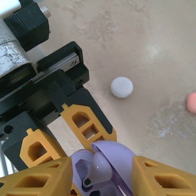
How long is a straight line from the fingertips to the earbud at (100, 169), in m?

roughly 0.006 metres

Side offset from my fingertips to the white round case at (121, 87), in m?

right by 0.040 metres

How far away along the pointing direction is the white round case at (121, 87) from the gripper fingertips, in m?

roughly 0.283 metres

